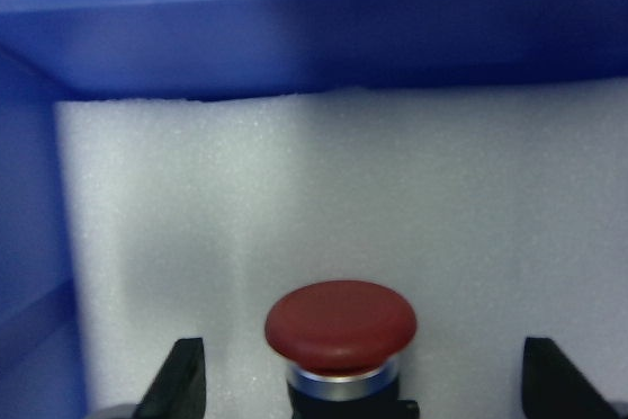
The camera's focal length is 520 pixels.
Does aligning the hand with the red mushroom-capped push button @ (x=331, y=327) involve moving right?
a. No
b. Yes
a
